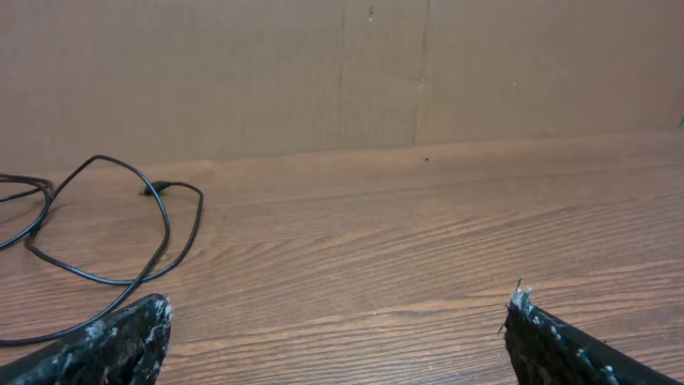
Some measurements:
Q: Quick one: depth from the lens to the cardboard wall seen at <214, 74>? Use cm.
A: Somewhere near 53.8 cm.
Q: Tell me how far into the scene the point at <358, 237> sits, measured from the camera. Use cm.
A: It's about 40.9 cm away.
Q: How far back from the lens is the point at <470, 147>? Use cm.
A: Somewhere near 67.0 cm.
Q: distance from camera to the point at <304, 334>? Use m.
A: Somewhere near 0.291 m.
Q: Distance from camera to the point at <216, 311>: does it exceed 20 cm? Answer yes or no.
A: Yes.
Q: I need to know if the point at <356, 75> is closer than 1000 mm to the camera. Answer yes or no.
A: Yes.
